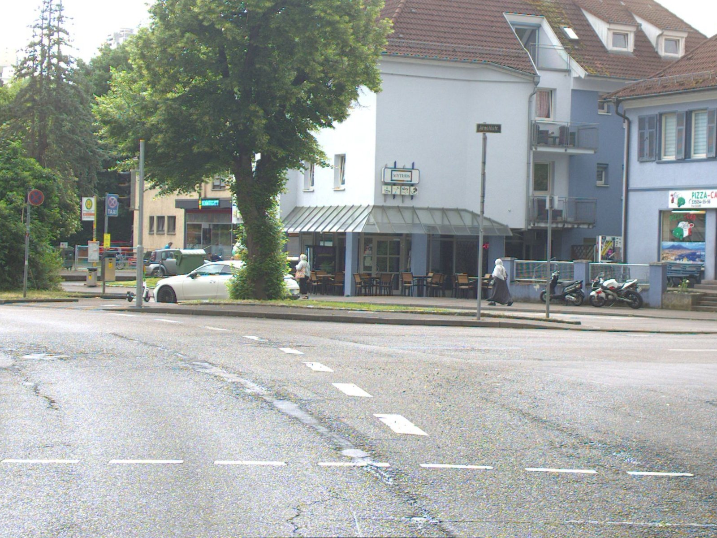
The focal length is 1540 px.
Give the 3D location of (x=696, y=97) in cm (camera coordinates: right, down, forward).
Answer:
(1143, -575, 5196)

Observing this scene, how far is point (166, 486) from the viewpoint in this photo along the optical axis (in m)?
9.40

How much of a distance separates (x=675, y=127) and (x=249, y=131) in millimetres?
20515

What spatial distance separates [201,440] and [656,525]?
4257 millimetres

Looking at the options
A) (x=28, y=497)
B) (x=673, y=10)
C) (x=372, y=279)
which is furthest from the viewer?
(x=673, y=10)

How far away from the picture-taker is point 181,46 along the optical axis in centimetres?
3507

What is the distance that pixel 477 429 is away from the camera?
42.7ft

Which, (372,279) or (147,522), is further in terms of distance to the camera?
(372,279)

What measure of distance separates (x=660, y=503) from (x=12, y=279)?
118 ft

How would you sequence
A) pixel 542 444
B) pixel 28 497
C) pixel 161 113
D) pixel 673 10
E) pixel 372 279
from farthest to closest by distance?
pixel 673 10, pixel 372 279, pixel 161 113, pixel 542 444, pixel 28 497

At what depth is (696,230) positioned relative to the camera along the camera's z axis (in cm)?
5228

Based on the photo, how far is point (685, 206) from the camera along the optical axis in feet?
171

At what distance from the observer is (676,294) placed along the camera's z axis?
48.3m

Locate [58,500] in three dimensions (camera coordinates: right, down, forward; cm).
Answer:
(-173, 133, 887)

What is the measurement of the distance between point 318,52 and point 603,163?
28.6 meters

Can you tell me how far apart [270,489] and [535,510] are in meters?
1.66

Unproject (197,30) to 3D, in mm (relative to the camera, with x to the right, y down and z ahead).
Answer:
(-3721, -5490, 35537)

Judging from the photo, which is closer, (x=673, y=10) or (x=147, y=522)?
(x=147, y=522)

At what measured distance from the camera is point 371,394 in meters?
15.7

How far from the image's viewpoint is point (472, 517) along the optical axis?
8695 millimetres

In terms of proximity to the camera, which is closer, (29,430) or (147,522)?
(147,522)

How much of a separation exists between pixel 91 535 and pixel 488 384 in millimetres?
10060

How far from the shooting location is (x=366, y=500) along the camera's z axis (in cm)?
920
